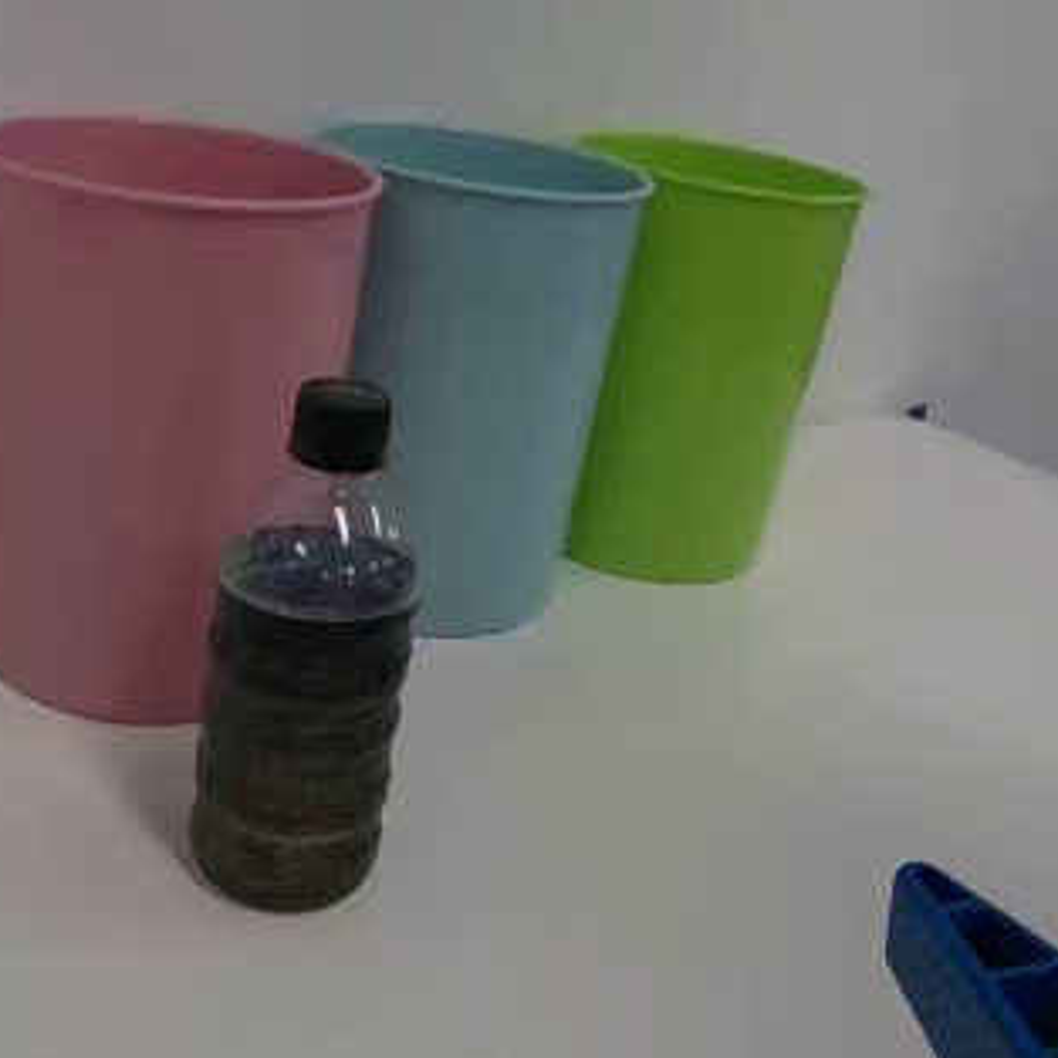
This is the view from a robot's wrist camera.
Query: how long is the bottle actually, not in the image
[cm] Format: JSON
Result: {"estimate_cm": 18.7}
Query: Give me the depth of the bottle. [cm] Format: JSON
Result: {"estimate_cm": 42.0}
Query: check: width of the bottle < 12 centimeters? Format: JSON
Result: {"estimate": true}
